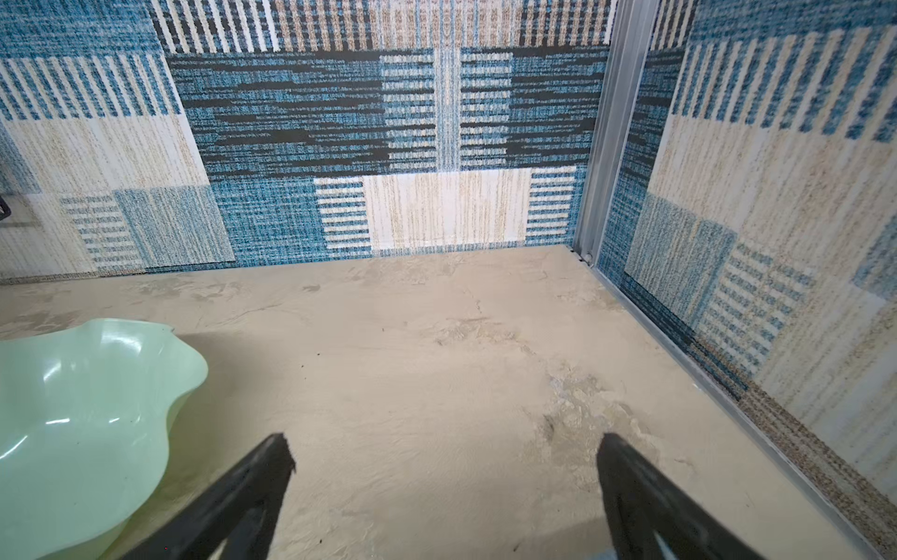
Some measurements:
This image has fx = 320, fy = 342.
* **the fruit bowl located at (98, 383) left/right of gripper:** Left.
* **the fruit bowl distance along gripper axis:** 5 in.
